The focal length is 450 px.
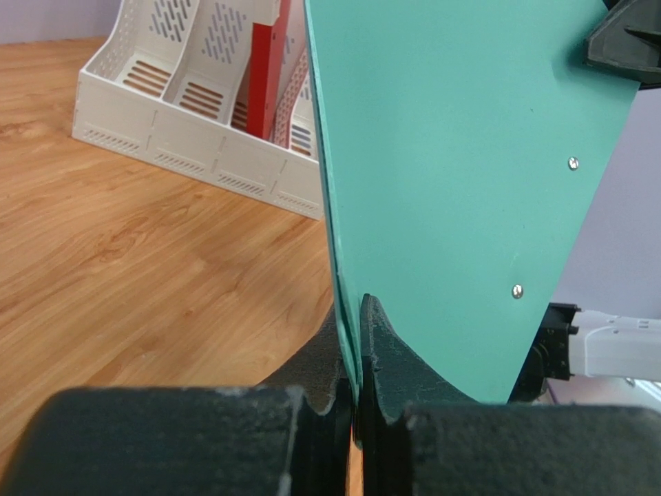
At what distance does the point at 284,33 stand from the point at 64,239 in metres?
0.362

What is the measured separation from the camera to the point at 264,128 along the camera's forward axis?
580 millimetres

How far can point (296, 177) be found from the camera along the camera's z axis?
604 millimetres

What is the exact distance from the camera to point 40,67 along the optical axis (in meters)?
0.618

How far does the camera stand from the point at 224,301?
1.589 feet

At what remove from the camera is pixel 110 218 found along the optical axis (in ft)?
1.621

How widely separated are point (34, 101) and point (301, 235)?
1.189 feet

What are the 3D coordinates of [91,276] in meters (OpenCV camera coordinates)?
(-0.226, 0.027, 0.437)

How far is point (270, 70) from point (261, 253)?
8.56 inches

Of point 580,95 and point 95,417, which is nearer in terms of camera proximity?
point 95,417

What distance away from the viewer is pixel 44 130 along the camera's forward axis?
542 millimetres

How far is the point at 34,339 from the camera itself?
0.375 meters

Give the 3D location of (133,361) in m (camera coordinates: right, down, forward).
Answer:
(-0.170, 0.098, 0.398)

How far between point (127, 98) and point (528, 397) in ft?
1.861

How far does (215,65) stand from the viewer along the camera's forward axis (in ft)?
2.451

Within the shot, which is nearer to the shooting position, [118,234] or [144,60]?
[118,234]

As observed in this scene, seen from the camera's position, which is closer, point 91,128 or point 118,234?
point 118,234

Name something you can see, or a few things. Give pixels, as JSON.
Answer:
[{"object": "folder", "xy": [452, 155]}]
